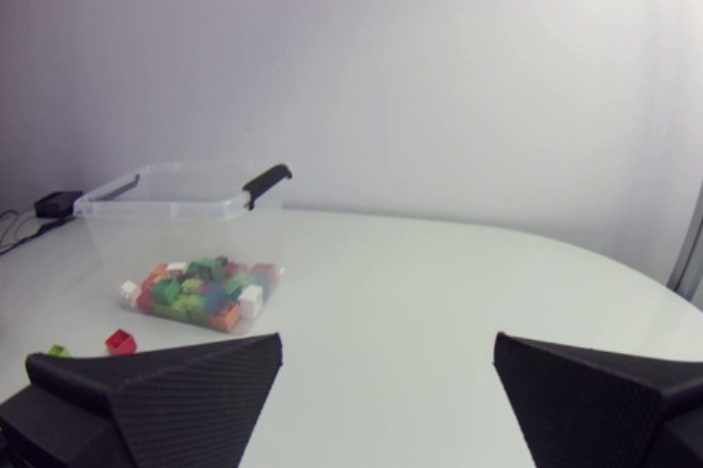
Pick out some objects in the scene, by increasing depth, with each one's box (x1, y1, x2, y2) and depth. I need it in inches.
1. clear plastic container: [74, 162, 291, 334]; 12.5 in
2. red cube: [106, 329, 136, 355]; 12.7 in
3. green cube: [193, 258, 225, 281]; 13.2 in
4. green cube: [225, 273, 250, 297]; 14.0 in
5. green cube: [151, 279, 181, 305]; 14.5 in
6. white cube: [121, 281, 142, 306]; 15.0 in
7. white cube: [238, 285, 262, 320]; 15.5 in
8. red cube: [249, 263, 278, 284]; 17.5 in

